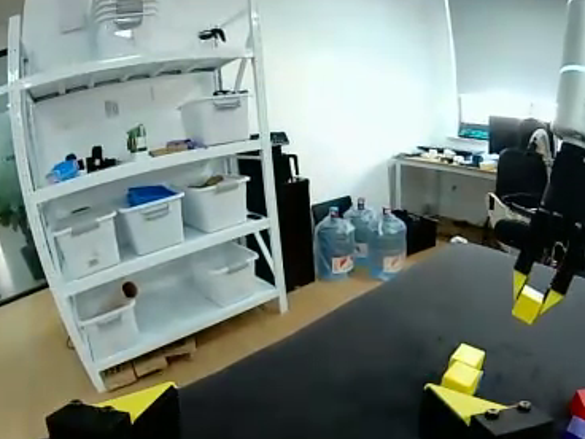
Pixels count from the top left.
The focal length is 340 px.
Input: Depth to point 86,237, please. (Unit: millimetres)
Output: 1162mm
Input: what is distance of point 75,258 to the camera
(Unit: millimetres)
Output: 1148mm
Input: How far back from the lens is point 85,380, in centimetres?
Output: 127.4cm
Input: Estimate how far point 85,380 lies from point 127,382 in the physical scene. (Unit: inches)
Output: 10.2in
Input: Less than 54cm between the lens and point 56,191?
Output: no
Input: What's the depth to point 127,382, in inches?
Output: 50.6in
